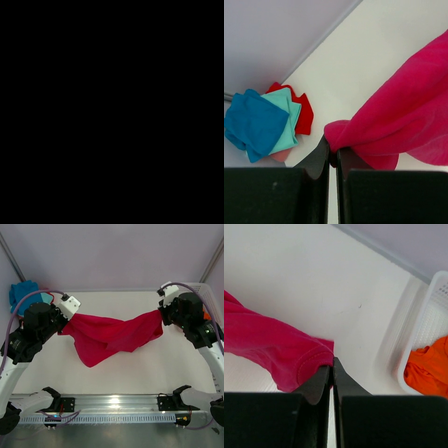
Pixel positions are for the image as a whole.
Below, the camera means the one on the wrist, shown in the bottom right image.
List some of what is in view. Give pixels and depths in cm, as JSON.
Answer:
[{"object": "orange t-shirt", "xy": [437, 367], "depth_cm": 48.2}]

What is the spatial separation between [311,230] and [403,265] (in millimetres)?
316

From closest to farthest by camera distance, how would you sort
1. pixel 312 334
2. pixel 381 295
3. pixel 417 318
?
pixel 417 318 → pixel 312 334 → pixel 381 295

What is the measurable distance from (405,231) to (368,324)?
0.288 m

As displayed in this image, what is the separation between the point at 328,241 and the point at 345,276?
0.413 feet

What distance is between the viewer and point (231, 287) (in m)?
0.474

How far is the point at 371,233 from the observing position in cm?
58.4

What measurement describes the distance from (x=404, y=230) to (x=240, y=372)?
58.0 cm

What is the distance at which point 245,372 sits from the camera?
0.437 meters

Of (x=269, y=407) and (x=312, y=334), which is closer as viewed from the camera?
(x=269, y=407)

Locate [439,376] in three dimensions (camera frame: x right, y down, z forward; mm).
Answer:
(265, 104, 474)

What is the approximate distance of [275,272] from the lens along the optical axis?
0.509 meters

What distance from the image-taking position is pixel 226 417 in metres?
0.030

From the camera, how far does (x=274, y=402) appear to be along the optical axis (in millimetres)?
32

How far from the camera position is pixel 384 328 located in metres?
0.538

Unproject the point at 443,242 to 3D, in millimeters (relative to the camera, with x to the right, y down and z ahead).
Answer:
(296, -257, 507)

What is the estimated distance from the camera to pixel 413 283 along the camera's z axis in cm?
59.8
